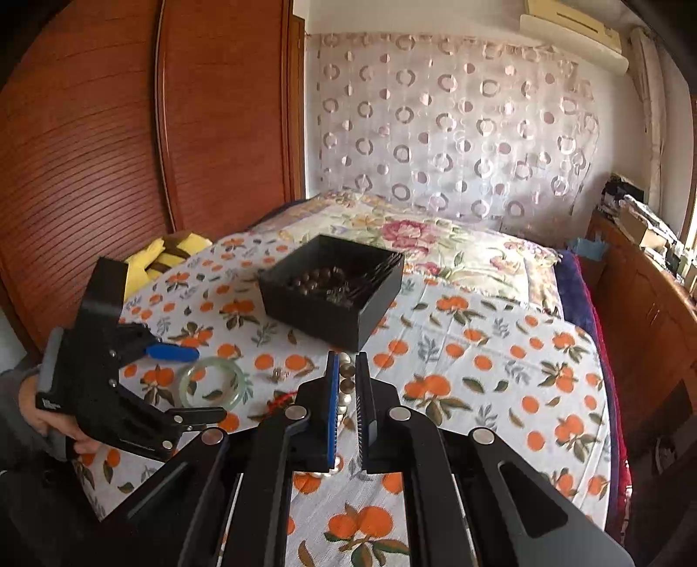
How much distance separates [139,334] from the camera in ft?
0.69

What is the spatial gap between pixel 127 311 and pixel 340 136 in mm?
2181

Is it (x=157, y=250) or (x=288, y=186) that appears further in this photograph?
(x=288, y=186)

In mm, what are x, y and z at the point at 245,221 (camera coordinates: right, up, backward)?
(-482, 347, -1181)

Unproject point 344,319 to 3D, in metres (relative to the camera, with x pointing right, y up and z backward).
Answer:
(-0.002, -0.024, -0.251)

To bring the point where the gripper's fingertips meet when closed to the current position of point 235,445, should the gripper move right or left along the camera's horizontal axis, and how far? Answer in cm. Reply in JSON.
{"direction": "left", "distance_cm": 3.6}

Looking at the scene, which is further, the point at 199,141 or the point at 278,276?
the point at 199,141

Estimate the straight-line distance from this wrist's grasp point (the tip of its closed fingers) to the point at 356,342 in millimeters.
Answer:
132

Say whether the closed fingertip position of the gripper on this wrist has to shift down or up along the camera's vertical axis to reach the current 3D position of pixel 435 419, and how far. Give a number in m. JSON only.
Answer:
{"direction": "down", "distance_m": 0.073}

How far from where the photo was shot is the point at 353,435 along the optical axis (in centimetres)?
20.1

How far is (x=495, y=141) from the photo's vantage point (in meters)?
1.50

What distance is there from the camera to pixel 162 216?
79.9 cm

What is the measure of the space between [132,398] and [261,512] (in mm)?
179

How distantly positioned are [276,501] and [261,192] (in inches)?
53.21

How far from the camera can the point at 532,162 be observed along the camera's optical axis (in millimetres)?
1430

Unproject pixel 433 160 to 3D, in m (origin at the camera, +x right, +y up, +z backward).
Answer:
(0.660, 1.026, -1.800)

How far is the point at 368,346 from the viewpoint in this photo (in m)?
0.28

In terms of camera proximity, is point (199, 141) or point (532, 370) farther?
point (199, 141)

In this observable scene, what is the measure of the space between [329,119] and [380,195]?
0.81 metres

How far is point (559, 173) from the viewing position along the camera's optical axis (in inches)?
52.77

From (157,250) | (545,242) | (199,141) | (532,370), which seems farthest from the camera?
(545,242)

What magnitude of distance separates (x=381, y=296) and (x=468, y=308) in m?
0.13

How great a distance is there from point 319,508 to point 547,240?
2.25m

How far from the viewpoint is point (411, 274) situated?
15.41 inches

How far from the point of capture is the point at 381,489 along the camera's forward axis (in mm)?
162

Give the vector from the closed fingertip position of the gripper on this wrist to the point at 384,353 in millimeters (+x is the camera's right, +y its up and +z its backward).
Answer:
(38, -25, -143)

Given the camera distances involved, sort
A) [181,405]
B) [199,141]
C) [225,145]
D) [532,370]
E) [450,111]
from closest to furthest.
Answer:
[181,405] < [532,370] < [199,141] < [225,145] < [450,111]
